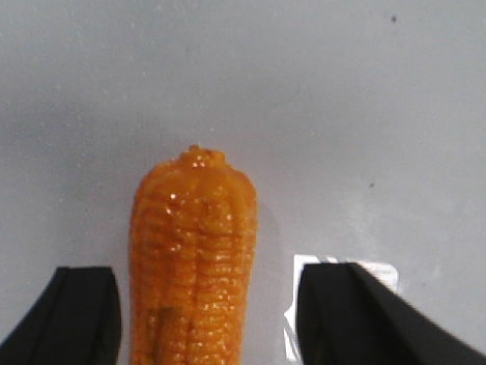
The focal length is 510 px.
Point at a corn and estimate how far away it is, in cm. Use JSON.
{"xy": [192, 240], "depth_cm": 16.0}
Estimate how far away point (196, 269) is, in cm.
16.0
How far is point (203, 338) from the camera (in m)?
0.162
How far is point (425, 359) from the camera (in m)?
0.077
